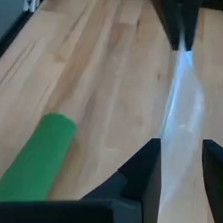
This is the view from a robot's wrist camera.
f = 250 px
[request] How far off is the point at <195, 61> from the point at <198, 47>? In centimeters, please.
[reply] 3.9cm
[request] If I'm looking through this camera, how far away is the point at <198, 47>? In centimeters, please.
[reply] 41.6cm
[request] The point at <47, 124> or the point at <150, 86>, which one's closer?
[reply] the point at <47, 124>
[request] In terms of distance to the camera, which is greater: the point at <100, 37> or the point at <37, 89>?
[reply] the point at <100, 37>
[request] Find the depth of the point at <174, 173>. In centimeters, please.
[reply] 28.7cm
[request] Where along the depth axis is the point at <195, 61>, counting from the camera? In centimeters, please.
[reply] 39.6cm
